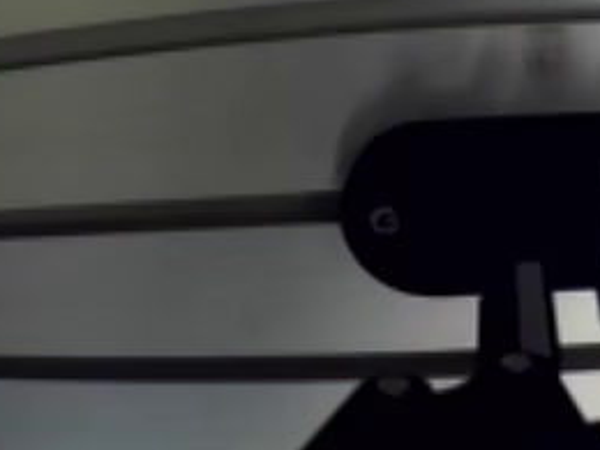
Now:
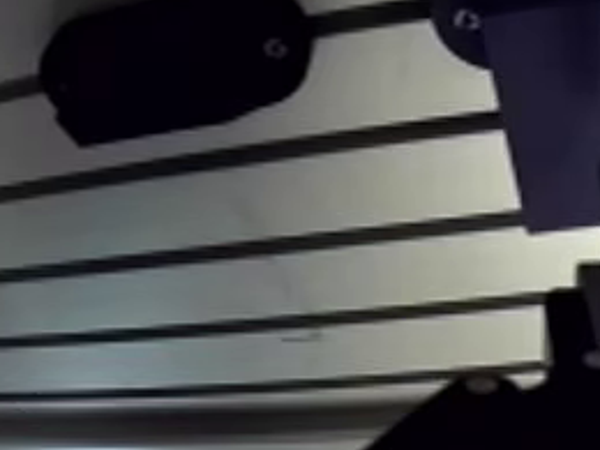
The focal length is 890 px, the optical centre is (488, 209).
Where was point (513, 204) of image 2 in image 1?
out of view
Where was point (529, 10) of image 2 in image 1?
out of view
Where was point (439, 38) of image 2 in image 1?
out of view
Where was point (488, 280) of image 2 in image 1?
out of view
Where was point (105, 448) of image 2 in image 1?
out of view
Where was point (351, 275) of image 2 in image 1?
out of view
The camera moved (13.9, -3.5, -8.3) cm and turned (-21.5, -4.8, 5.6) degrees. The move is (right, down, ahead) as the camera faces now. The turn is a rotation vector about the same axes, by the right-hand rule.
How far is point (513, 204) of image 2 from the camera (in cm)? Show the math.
Match in image 1: out of view, so can't triangulate
Depth by eye ~ 34.4 cm
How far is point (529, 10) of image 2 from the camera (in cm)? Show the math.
Match in image 1: out of view, so can't triangulate
Depth by eye ~ 20.2 cm
